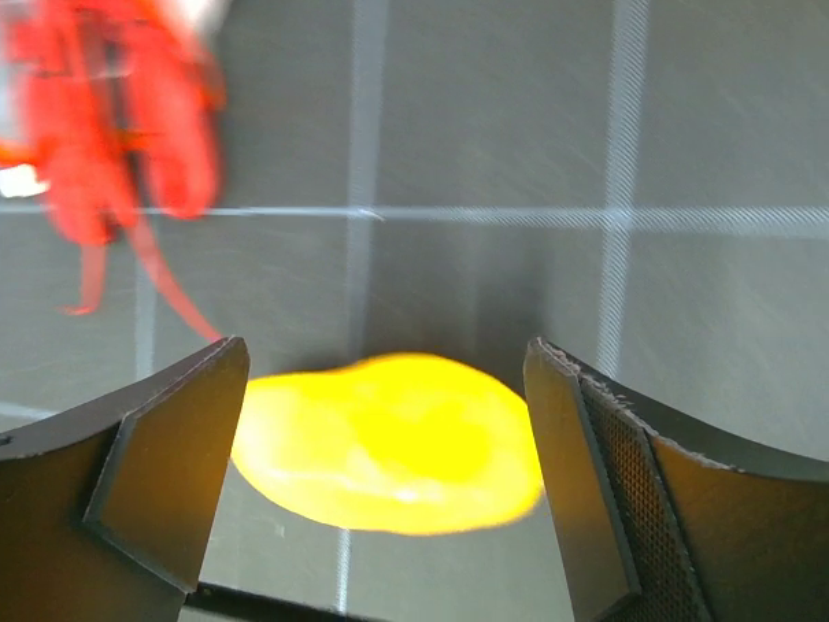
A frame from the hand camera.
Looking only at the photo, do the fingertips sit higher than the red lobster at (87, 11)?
no
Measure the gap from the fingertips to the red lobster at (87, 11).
roughly 0.220 meters
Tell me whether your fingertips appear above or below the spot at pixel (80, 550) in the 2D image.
above
